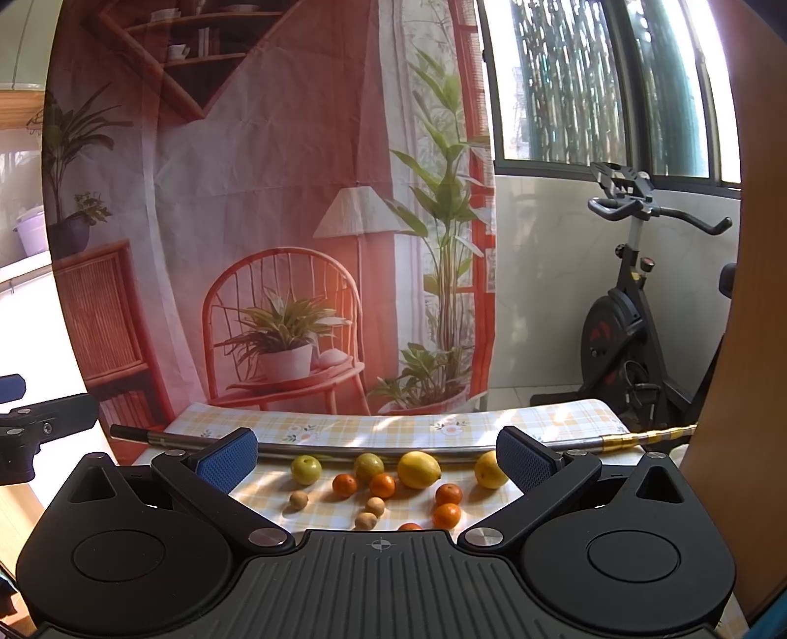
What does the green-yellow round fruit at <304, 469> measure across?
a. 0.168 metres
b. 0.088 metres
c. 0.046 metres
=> c
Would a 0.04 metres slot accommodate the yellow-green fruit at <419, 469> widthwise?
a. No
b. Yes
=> a
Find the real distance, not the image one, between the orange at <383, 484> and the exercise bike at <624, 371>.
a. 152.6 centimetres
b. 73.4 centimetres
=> b
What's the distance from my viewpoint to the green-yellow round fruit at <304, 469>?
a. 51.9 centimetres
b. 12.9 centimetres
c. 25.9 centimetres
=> a
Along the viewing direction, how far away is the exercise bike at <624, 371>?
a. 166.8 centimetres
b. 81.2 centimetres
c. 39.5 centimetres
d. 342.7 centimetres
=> b
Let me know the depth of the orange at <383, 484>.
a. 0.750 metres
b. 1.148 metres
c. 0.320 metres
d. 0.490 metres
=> d
